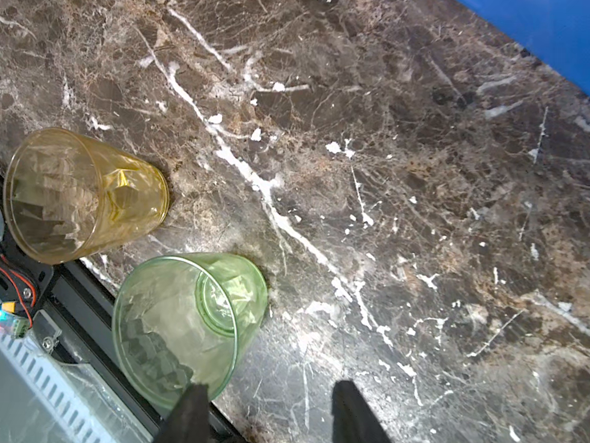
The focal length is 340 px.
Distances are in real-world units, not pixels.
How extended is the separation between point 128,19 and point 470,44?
28.5 centimetres

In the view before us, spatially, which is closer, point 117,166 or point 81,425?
point 117,166

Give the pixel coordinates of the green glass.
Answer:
[189, 321]

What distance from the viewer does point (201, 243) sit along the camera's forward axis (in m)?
0.290

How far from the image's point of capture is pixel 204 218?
0.948ft

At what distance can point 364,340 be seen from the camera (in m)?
0.264

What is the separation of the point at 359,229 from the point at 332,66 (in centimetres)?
11.7

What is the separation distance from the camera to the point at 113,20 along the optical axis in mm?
301

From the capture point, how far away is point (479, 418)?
0.820 feet

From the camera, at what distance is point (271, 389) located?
28.2cm

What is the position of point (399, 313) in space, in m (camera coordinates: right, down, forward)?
(0.074, 0.061, 0.258)

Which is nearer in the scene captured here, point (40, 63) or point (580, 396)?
point (580, 396)

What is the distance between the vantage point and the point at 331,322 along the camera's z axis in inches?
10.60

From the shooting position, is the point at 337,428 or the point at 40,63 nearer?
the point at 337,428

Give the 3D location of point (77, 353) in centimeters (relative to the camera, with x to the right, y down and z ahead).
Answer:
(-21.1, 11.9, 32.4)

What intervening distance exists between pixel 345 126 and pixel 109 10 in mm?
244

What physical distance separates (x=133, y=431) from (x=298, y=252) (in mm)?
220

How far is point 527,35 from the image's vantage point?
0.711ft
